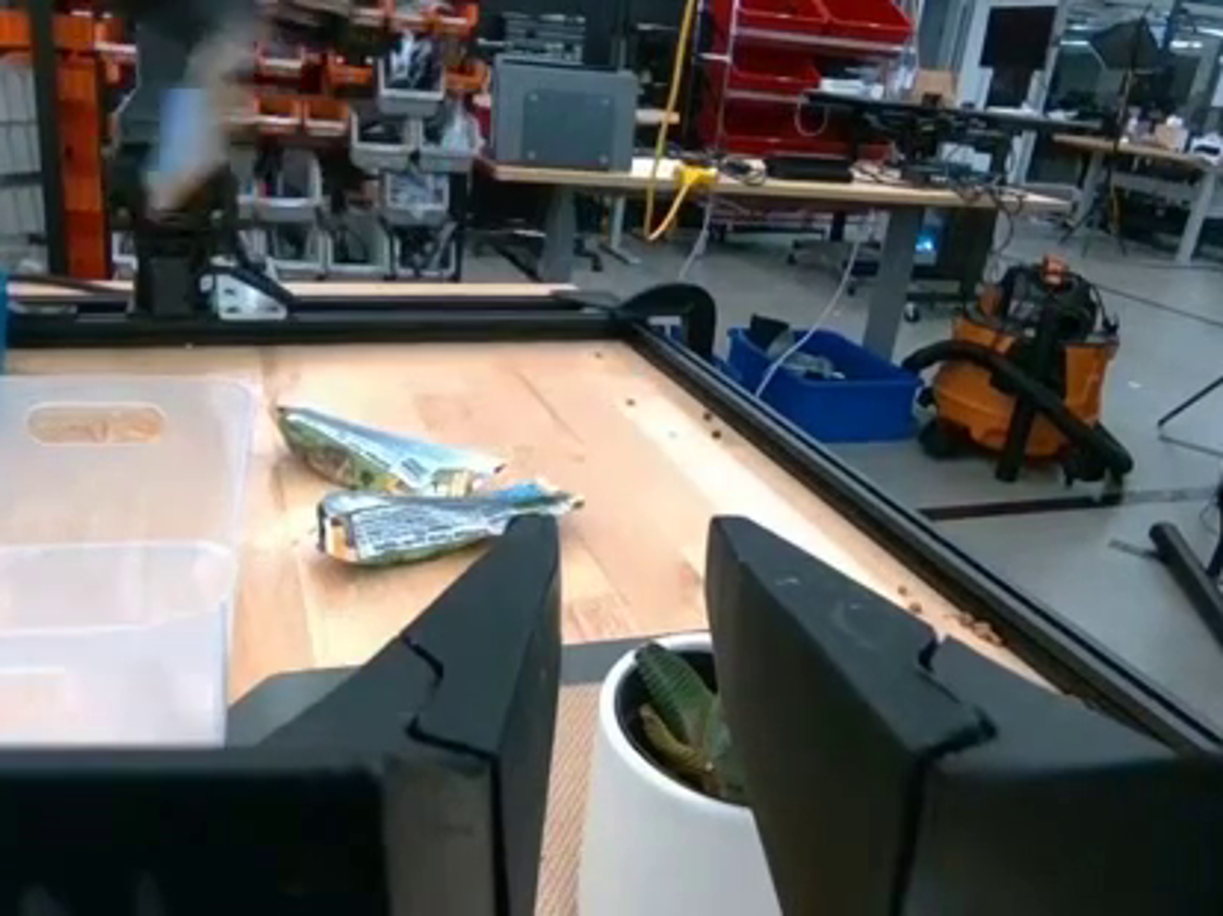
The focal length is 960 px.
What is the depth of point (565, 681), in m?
0.38
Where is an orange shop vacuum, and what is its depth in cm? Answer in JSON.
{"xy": [1026, 356], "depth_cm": 262.9}
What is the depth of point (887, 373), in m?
2.94
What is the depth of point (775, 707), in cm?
8.4
